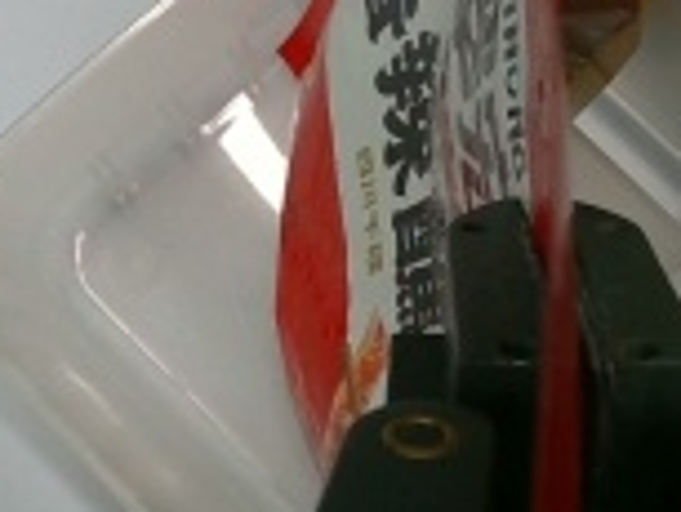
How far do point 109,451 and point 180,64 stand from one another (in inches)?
4.08

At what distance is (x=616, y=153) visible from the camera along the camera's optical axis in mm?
284

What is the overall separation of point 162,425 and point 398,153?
0.411 ft

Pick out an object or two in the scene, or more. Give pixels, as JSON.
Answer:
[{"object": "red pouch", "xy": [425, 64]}, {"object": "clear plastic box", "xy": [91, 238]}]

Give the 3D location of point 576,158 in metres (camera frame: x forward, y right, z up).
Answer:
(0.285, 0.071, 0.029)

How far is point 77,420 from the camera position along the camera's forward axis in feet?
0.86

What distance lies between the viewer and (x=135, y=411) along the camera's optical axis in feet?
0.87

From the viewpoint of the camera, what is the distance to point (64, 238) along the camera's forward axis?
0.901ft

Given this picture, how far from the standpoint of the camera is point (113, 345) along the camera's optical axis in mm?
269

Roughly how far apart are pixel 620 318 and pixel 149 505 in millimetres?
200

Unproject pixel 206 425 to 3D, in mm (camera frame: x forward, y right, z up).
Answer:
(266, -35, -45)

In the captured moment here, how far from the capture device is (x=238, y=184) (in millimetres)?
280

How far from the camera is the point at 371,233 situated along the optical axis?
0.601ft

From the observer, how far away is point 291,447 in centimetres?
26.5

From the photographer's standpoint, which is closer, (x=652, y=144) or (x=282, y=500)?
(x=282, y=500)
